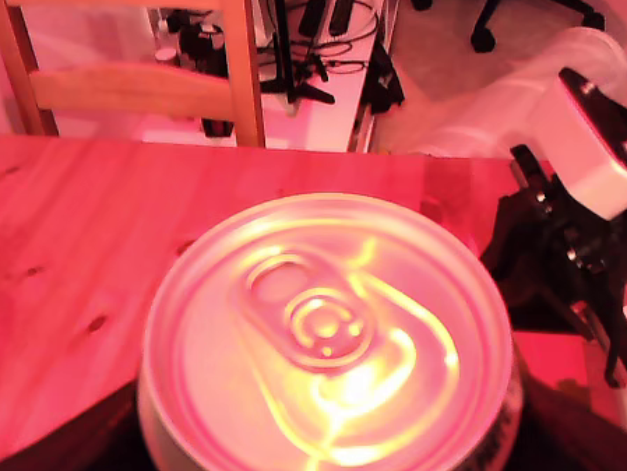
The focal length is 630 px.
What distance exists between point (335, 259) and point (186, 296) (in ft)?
0.079

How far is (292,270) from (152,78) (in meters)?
0.737

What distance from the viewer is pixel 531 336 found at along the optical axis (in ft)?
1.659

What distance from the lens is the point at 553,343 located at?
19.67 inches

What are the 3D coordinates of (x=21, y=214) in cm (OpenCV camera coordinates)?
(-30.3, -2.2, 65.5)

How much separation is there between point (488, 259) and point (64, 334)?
1.200ft

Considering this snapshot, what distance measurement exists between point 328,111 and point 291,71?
0.112 metres

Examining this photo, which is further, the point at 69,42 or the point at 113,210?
the point at 69,42

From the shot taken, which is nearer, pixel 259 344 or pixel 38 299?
pixel 259 344

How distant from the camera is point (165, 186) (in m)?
0.668

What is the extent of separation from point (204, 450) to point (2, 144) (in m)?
0.766

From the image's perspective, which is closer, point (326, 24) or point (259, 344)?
point (259, 344)

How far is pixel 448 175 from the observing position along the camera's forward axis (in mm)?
645

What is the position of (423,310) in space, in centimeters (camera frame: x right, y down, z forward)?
(1.6, 1.1, 9.4)

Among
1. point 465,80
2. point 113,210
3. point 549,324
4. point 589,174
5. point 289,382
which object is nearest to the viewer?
point 289,382

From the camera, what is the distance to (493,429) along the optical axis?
0.085 meters

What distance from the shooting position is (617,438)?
0.311 ft

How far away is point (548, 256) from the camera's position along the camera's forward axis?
0.339 m

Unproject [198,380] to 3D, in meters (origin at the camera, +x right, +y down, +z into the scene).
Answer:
(-0.016, 0.020, 0.087)

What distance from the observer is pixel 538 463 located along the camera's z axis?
0.104 meters

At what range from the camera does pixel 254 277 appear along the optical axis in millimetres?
98

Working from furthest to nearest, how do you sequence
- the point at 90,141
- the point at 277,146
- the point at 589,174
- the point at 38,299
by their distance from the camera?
the point at 277,146, the point at 90,141, the point at 38,299, the point at 589,174
